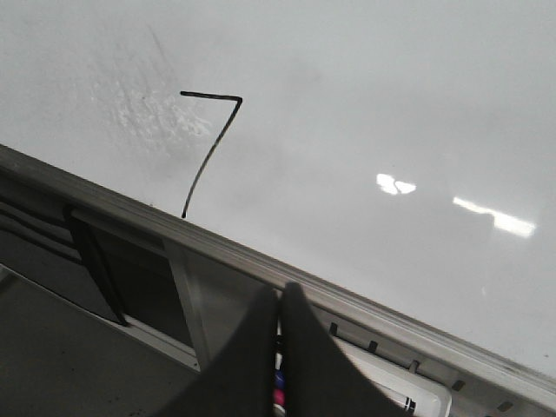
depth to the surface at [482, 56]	25.8 cm
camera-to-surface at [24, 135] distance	38.4 cm
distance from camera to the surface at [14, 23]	37.5 cm
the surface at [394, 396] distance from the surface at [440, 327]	15.5 cm
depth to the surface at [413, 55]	27.1 cm
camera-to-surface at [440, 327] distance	28.0 cm
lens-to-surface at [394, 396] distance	39.9 cm
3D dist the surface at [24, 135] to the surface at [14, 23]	9.8 cm
